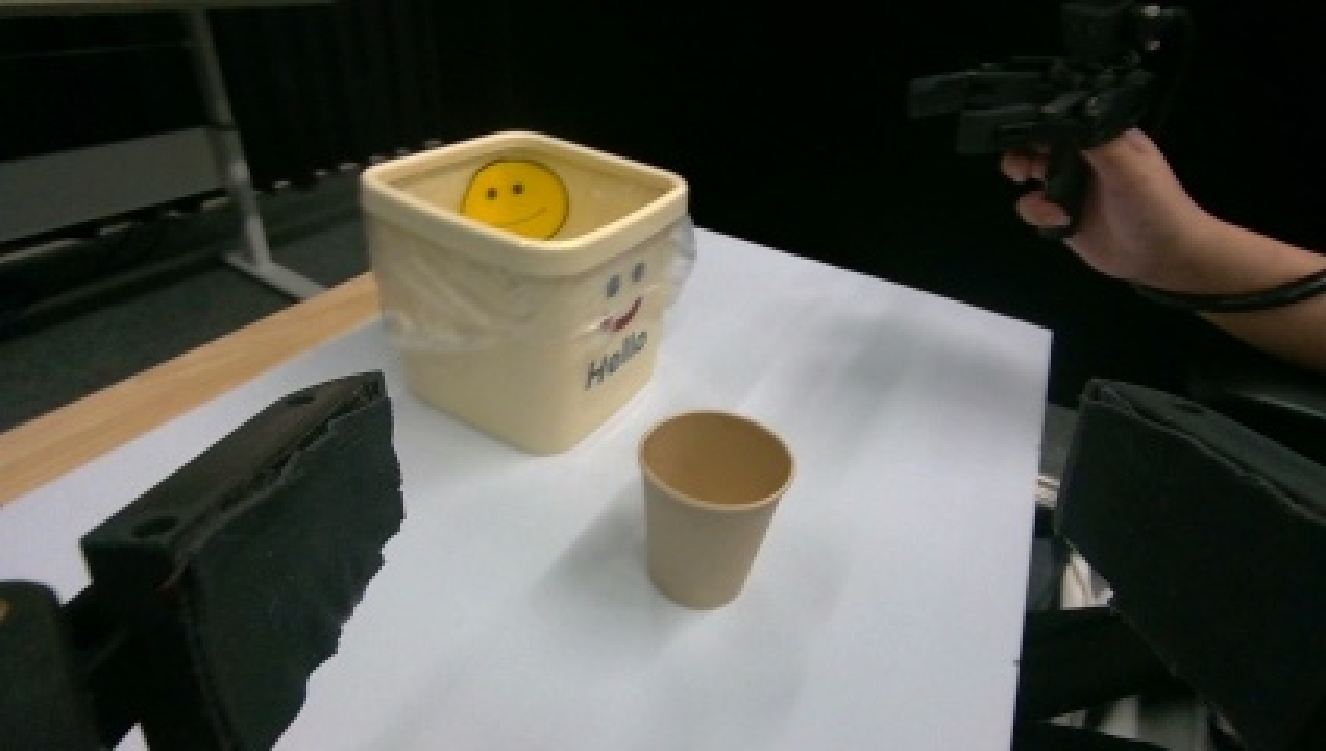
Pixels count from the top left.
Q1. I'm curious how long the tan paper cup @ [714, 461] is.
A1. About 96 millimetres

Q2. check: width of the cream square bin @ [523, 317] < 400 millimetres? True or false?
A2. True

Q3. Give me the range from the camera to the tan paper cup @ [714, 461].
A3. About 368 millimetres

